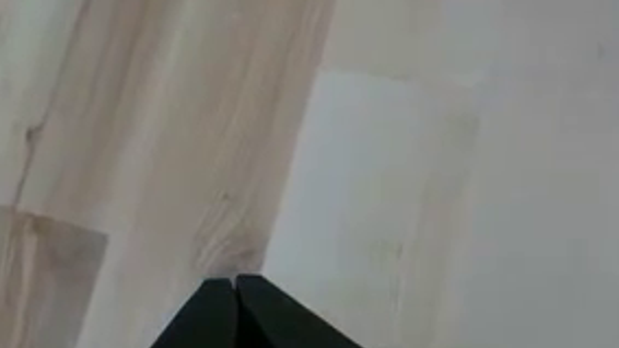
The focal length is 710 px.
(1) Kindly provide the distance between the point at (423, 106) and the point at (466, 167). In mm, please. Reply in plain English.
Solution: The distance is about 20 mm.
(2) Work out how far the point at (497, 187) is from the camera's viewpoint. In mm, please. Reply in plain English.
Solution: About 186 mm.
(3) Can you tell how far the point at (344, 189) is from the camera? In mm, please. Reply in plain English.
Solution: It's roughly 190 mm from the lens.
(4) I need to know if the point at (423, 106) is closer than 100 mm to the camera. True or false?
Solution: false
(5) What's the camera's distance to the point at (248, 86)? In mm, please. Reply in plain English.
Solution: Its depth is about 201 mm.
(6) Find the distance between the point at (125, 145) and the point at (248, 86). In mm, please. Reply in plain English.
Solution: It's about 39 mm.
(7) In the actual world, the point at (593, 82) is how far from the point at (344, 189)? In mm, please. Reply in plain English.
Solution: ~65 mm
(8) camera to the point at (593, 82) distance pls
In mm, please. Reply in plain English.
Solution: That's 191 mm.
